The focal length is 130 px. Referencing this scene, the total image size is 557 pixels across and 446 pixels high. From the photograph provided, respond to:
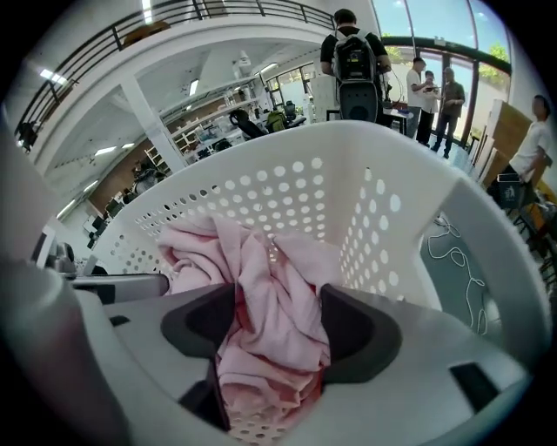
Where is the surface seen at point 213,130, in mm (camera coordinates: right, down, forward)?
(-1132, -1649, 1948)

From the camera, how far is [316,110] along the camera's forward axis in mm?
4066

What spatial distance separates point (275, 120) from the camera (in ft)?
5.677

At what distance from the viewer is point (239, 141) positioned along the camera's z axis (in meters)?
2.588

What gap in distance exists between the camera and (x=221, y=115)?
191.5cm

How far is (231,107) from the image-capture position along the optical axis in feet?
6.074

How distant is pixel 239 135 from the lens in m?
2.520

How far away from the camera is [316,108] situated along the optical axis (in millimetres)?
4018

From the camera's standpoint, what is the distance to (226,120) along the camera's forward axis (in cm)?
199.2

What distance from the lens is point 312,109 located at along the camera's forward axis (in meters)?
4.436
